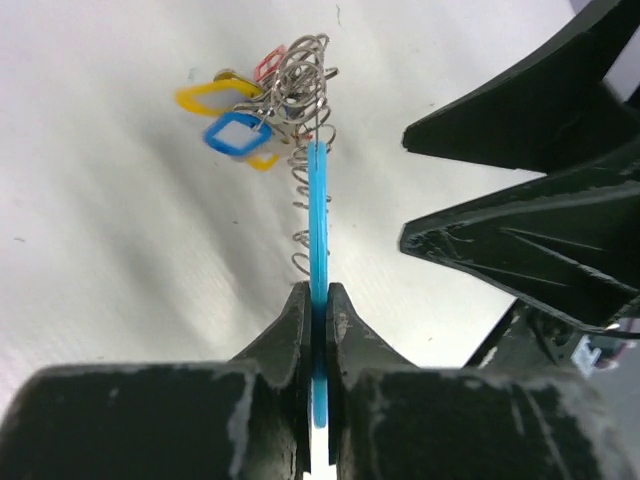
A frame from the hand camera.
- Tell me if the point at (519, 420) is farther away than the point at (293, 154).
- no
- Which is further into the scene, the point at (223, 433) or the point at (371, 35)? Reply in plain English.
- The point at (371, 35), by depth.
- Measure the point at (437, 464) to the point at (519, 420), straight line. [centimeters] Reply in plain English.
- My estimate is 0.8 cm.
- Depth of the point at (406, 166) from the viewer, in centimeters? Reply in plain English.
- Estimated at 33.4 cm.
